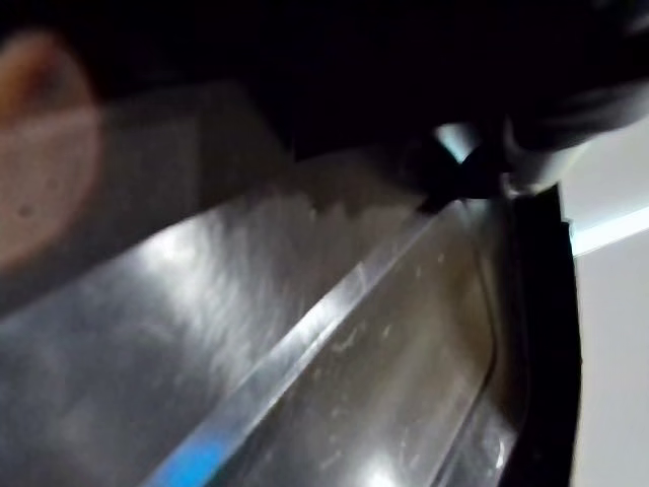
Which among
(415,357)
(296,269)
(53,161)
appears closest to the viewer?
(53,161)

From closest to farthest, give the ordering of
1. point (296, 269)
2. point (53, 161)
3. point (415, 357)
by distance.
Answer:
point (53, 161)
point (296, 269)
point (415, 357)

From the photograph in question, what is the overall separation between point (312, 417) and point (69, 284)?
0.056 metres

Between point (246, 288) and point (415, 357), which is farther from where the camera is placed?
point (415, 357)

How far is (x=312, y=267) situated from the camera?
0.076 metres

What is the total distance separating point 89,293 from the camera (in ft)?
0.173

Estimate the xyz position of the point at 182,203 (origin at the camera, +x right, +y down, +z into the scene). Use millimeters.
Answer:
(-28, -11, 59)

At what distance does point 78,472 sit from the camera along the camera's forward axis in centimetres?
5.2

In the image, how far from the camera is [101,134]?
0.054 metres

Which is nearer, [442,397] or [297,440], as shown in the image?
[297,440]

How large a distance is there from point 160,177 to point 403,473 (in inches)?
4.09

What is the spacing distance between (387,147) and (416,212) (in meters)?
0.024

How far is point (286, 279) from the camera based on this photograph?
0.233 feet

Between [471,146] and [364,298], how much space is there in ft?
0.212

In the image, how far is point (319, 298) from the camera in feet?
0.248

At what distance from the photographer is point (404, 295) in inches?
3.97

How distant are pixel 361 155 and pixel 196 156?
0.049 meters

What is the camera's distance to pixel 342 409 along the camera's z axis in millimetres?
81

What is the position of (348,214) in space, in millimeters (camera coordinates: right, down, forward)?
(5, -13, 89)

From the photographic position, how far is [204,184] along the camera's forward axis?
6.2cm

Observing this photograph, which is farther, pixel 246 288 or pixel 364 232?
pixel 364 232

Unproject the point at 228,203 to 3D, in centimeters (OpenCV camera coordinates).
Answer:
(-2.1, -1.2, 6.4)

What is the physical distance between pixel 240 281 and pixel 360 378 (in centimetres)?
4.3
